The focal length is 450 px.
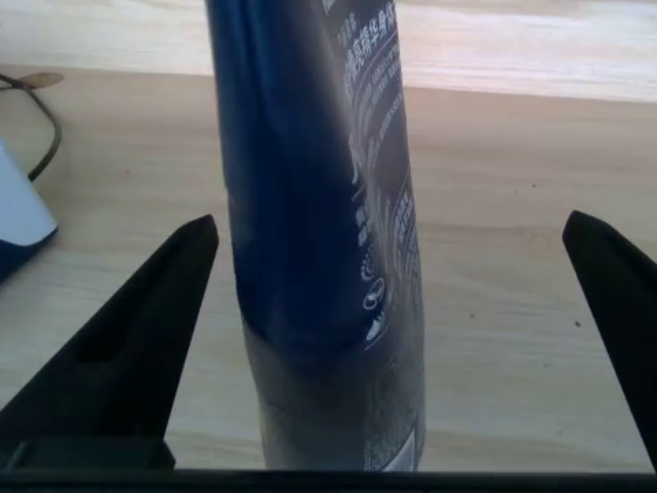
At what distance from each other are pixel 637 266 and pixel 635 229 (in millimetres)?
235

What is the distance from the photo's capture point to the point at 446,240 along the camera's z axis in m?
0.283

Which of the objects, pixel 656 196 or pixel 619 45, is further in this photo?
pixel 619 45

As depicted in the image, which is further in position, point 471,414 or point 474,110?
point 474,110

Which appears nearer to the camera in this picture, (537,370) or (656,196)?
(537,370)

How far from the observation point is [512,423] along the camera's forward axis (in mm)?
195

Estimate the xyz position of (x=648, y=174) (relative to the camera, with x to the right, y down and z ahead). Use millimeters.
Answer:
(244, -55, 325)

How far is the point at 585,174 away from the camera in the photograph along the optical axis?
32.8cm

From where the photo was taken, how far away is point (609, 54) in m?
0.393

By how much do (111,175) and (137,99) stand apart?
143 mm

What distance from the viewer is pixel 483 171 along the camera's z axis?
0.335 meters

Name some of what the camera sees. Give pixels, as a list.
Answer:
- tube [315,206]

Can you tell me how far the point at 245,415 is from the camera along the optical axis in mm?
205

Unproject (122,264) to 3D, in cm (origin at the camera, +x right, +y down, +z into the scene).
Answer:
(-12.4, 1.1, 28.1)

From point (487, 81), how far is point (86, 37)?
429 mm

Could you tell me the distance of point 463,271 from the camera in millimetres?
262

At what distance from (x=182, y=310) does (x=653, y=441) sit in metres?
0.099

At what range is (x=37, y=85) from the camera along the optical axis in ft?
1.635
